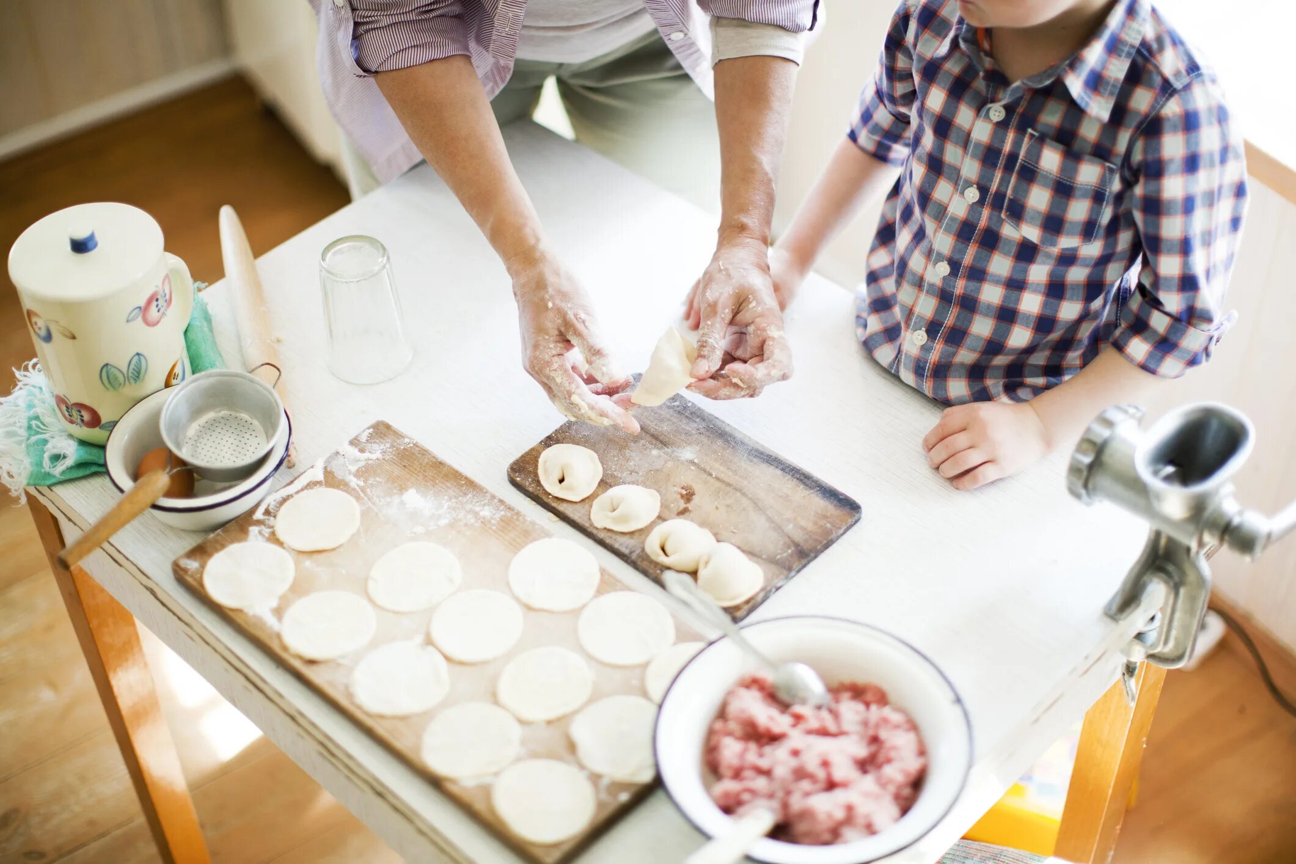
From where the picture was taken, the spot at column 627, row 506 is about 150.2 centimetres away.
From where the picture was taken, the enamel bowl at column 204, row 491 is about 151.3 centimetres away.
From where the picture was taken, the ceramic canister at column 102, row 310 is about 145.7 centimetres away.
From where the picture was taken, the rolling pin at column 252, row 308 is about 166.4 centimetres away.
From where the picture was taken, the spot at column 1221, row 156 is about 139.4 centimetres away.
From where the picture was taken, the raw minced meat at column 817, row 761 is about 128.2 centimetres away.
